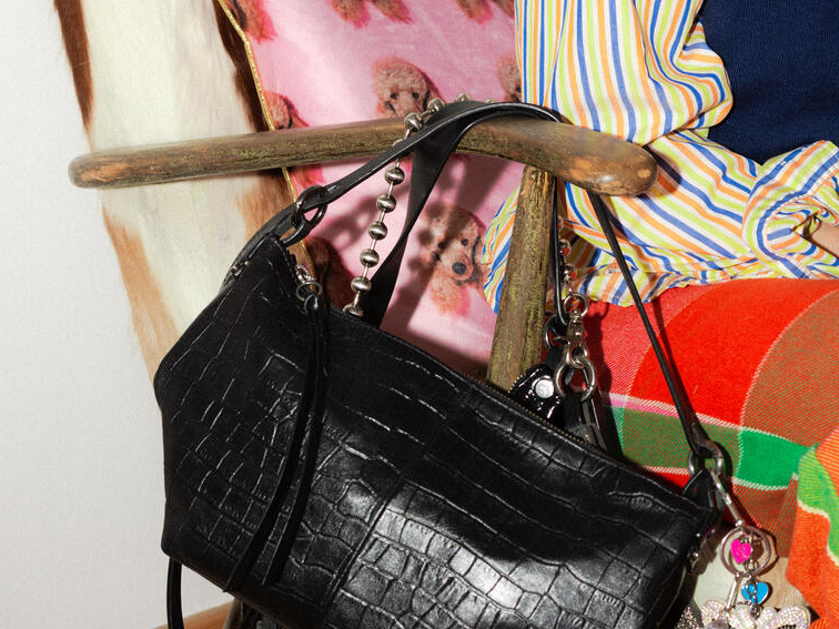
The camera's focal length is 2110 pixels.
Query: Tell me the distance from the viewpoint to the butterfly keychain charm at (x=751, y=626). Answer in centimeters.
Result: Roughly 114.3 cm.
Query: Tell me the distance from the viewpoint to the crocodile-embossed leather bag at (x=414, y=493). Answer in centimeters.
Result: Roughly 111.9 cm.
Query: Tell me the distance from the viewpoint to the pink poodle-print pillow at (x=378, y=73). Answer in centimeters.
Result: Roughly 144.1 cm.
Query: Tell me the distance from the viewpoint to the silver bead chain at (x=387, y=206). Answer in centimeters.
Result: Roughly 117.6 cm.
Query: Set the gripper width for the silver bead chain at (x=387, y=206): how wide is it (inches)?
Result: 0.4 in, roughly.
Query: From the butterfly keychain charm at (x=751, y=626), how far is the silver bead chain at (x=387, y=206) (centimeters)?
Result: The distance is about 30.8 cm.
